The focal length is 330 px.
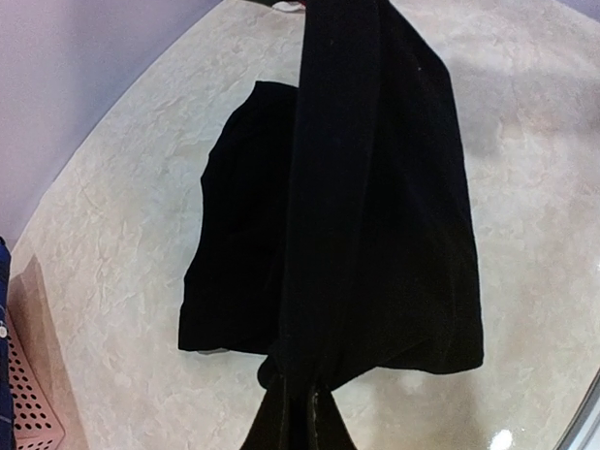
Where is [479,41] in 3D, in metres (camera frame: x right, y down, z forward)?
(0.231, -0.234, 0.335)

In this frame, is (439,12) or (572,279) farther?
(439,12)

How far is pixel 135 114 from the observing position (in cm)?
42.4

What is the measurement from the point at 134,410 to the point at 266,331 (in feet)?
0.582

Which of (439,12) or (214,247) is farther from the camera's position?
(439,12)

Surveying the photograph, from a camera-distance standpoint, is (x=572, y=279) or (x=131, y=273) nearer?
(x=572, y=279)

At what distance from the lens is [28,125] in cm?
36.5

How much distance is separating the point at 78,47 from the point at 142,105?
0.145 meters

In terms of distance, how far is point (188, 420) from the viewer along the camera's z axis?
26.4 cm

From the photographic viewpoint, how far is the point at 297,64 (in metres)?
0.381

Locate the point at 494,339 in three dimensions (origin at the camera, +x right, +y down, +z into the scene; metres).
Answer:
(0.162, 0.096, 0.231)

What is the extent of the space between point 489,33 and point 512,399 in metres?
0.424

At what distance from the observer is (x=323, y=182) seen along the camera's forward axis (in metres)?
0.093

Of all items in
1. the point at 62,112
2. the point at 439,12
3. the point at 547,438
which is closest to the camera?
the point at 547,438

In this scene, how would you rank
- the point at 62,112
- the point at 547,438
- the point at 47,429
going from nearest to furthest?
the point at 547,438
the point at 47,429
the point at 62,112

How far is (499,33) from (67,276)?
658 millimetres

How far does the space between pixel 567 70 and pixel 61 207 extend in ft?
2.386

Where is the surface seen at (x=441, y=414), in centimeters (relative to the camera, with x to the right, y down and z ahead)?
(11.5, 15.5, 22.2)

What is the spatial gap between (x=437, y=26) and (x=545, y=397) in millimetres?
439

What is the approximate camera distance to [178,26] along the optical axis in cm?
47.5

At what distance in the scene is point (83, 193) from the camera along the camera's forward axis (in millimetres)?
397

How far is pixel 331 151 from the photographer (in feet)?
0.305

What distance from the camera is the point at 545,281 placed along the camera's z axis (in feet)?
0.768
